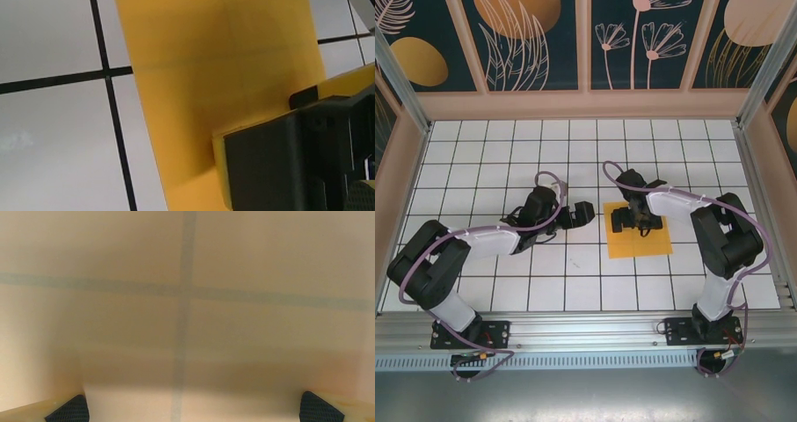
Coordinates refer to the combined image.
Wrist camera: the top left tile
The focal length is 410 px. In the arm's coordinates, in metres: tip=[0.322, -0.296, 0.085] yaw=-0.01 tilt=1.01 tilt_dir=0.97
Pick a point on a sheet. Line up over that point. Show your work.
Sheet: at (226, 57)
Where the gripper would land: (6, 193)
Offset right in the picture ≈ 0.129 m
Offset up in the picture ≈ 0.076 m
Picture right, in the arm's axes = (cos(yaw), sin(yaw)) = (cos(-0.01), sin(-0.01)) = (1.000, -0.010)
Picture up, in the arm's axes = (-sin(yaw), cos(yaw)) = (0.010, 1.000)
Move = offset right × picture right + offset up × picture up = 0.129 × (1.000, -0.010) + 0.076 × (0.010, 1.000) = (0.130, 0.075) m
New position = tip + move = (0.322, -0.296) + (0.130, 0.075) = (0.452, -0.221) m
Length of the move = √(0.130² + 0.075²) = 0.150 m
Lined up before moving (within 0.02 m)? 0.150 ≥ 0.02, so no
